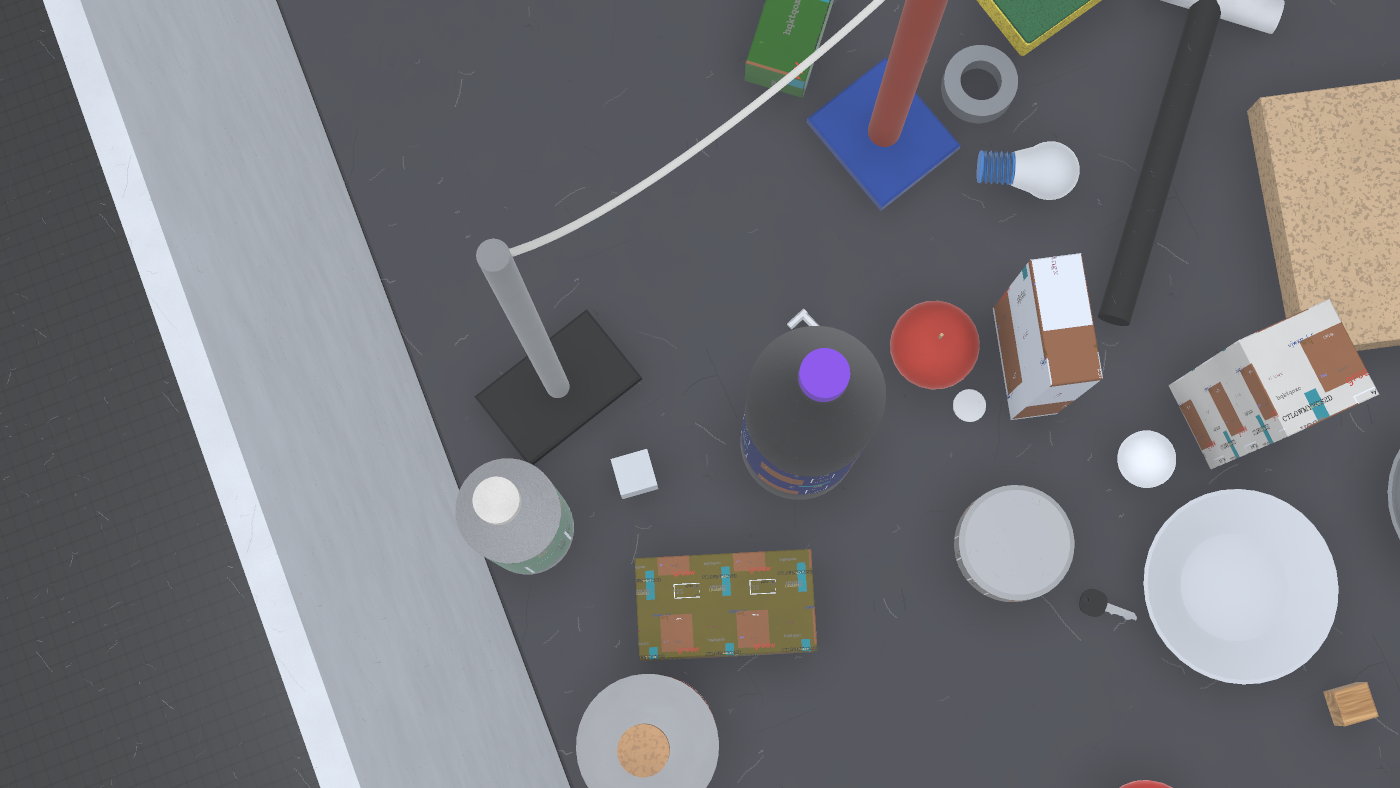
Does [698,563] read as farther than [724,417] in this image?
No

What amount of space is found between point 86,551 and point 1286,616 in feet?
4.73

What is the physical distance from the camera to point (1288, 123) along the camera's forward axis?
138.6cm

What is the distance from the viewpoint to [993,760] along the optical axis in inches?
53.04

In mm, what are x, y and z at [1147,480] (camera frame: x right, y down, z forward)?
(330, 64, 1346)

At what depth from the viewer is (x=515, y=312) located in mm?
1060

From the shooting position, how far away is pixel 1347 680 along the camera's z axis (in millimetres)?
1356

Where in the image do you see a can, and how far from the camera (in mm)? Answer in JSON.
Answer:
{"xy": [1014, 543], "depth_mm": 1337}

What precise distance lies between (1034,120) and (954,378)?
22.8cm

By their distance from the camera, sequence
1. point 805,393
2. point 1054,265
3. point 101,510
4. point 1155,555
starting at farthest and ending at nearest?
point 101,510 > point 1155,555 > point 1054,265 > point 805,393

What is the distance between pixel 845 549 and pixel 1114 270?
295 mm

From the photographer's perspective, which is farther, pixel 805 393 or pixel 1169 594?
pixel 1169 594

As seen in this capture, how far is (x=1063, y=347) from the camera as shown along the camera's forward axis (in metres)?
1.23

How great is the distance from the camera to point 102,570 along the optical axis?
7.185 feet

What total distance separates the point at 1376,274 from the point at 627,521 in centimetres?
59.2

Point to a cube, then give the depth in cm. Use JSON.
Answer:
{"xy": [634, 474], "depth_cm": 135.3}

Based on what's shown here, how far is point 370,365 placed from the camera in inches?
70.19

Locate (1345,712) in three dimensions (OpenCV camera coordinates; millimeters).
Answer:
(470, 232, 1327)

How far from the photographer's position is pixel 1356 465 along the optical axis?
1381 millimetres
